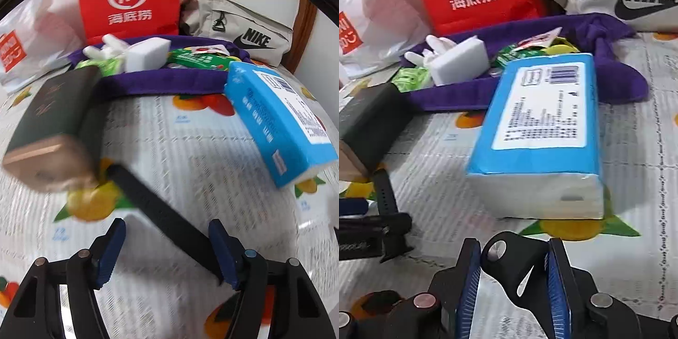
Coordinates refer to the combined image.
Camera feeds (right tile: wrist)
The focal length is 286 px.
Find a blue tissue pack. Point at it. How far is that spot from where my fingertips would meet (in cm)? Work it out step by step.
Where the fingertips would meet: pixel (515, 252), depth ≈ 12.9 cm
Blue tissue pack: pixel (540, 132), depth ≈ 19.5 cm
Ahead = object depth - fingertip depth = 19.5 - 12.9 = 6.6 cm
Right of the fingertips ≈ 1.8 cm
Down from the fingertips ≈ -6.5 cm
Straight-line distance = √(ahead² + right² + down²) = √(6.6² + 1.8² + (-6.5)²) = 9.4 cm
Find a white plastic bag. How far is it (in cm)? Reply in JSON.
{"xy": [354, 3], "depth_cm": 42.1}
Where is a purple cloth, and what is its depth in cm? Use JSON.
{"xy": [618, 77], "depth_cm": 28.1}
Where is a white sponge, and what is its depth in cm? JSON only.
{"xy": [461, 61], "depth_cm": 36.0}
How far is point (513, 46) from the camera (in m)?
0.391
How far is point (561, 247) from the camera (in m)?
0.109
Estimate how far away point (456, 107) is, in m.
0.338
